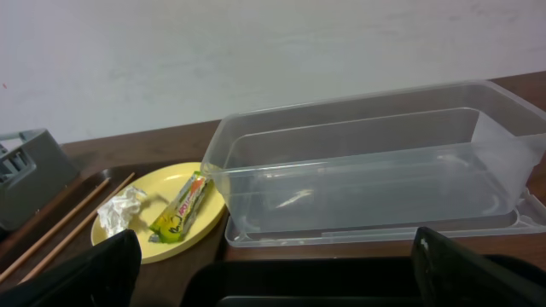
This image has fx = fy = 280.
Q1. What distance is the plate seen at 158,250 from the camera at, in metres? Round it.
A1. 0.33

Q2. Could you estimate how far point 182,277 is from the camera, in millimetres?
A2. 290

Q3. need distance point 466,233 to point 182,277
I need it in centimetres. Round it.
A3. 29

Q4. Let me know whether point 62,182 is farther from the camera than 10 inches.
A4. yep

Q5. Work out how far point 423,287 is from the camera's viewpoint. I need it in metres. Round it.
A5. 0.08

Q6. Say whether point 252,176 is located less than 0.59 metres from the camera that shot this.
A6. yep

